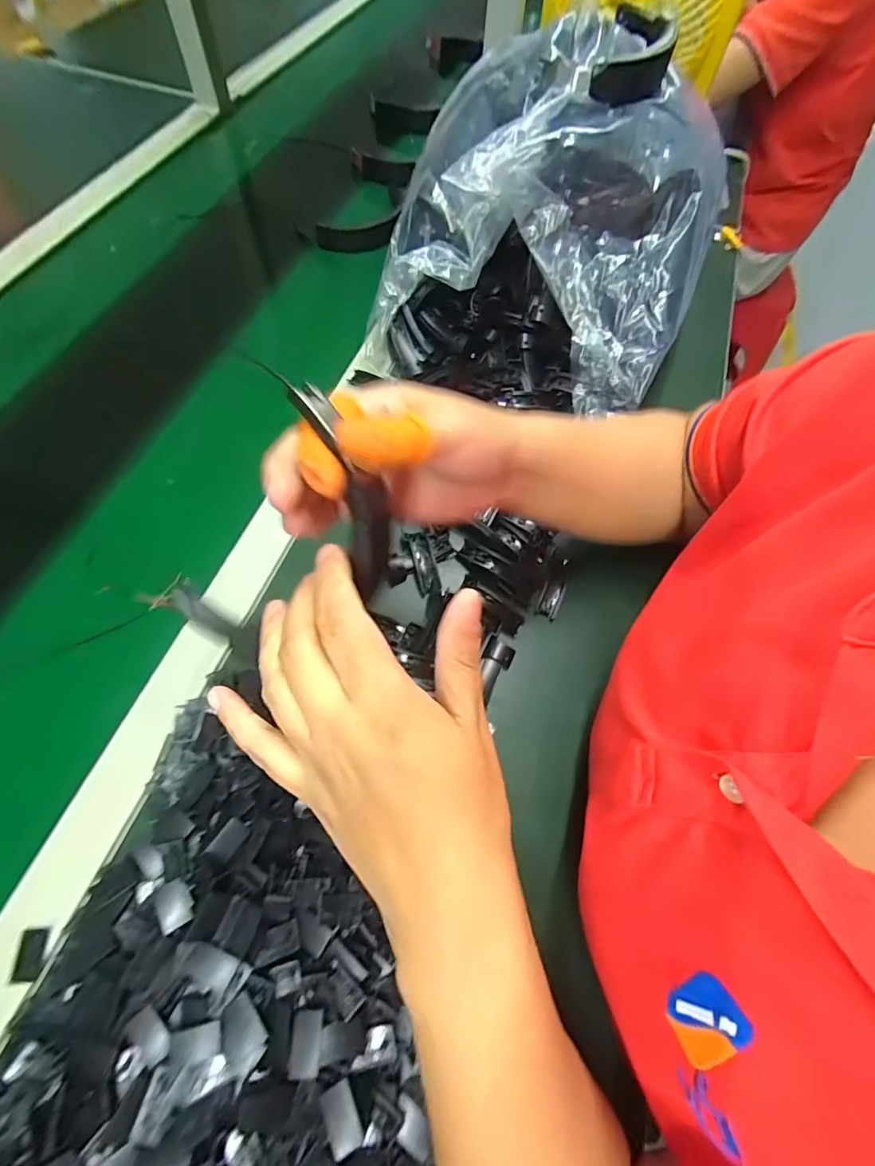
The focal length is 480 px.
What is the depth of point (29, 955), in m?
0.28
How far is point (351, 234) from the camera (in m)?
0.58
